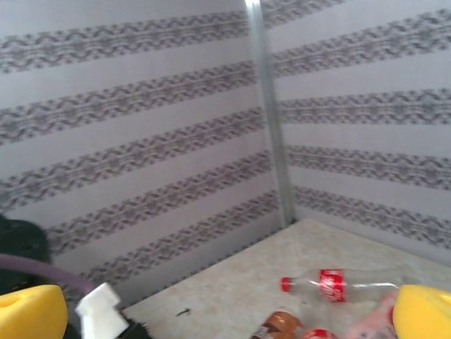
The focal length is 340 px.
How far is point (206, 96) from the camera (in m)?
0.907
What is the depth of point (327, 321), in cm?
61.9
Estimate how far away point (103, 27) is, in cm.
74.9
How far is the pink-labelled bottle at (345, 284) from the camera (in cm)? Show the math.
True size ~ 27.1 cm
Endpoints: (282, 288), (417, 281)
Size in the image = sqrt((417 - 282)**2 + (288 - 281)**2) = 135 px
Depth = focal length * true size / size in the image = 340 * 27.1 / 135 = 68.3 cm
